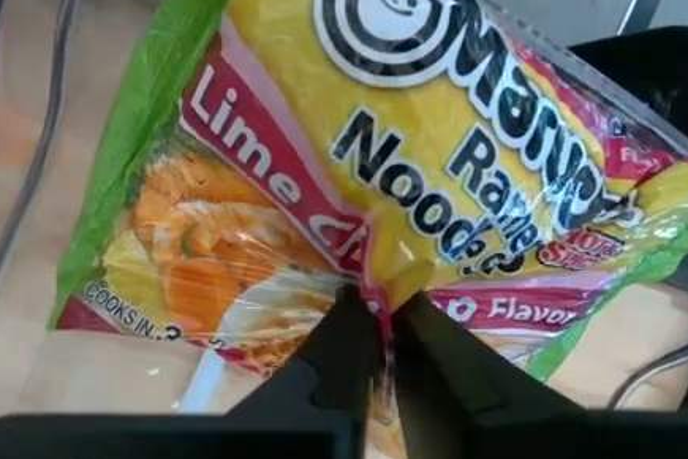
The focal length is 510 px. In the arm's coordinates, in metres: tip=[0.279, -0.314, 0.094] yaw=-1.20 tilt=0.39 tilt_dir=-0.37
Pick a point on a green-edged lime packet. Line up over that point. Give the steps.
Green-edged lime packet: pixel (418, 143)
Spot straight below the gripper: (288, 251)
Error right in the picture ≈ -0.003 m
Error up in the picture ≈ 0.033 m
Picture right, in the arm's axes = (cos(yaw), sin(yaw)) = (cos(-1.20), sin(-1.20)) = (0.362, -0.932)
Picture up, in the arm's axes = (-sin(yaw), cos(yaw)) = (0.932, 0.362)
Move = error right * picture right + error up * picture up = -0.003 * (0.362, -0.932) + 0.033 * (0.932, 0.362) = (0.030, 0.015) m
Goal = tip + move = (0.279, -0.314) + (0.030, 0.015) = (0.309, -0.299) m
Distance to move = sqrt(0.030^2 + 0.015^2) = 0.034 m
Lined up before moving (within 0.02 m)? 0.034 >= 0.02, so no
